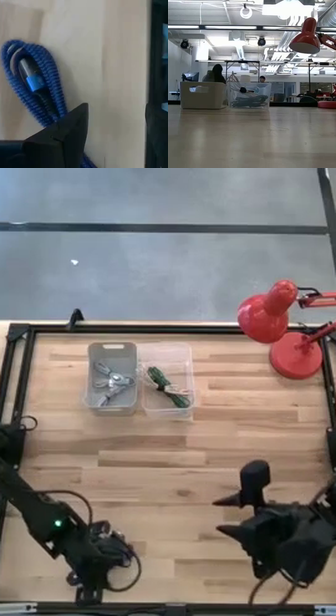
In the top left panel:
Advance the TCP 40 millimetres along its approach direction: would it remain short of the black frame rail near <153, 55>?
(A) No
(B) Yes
B
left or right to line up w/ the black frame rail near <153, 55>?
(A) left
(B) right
B
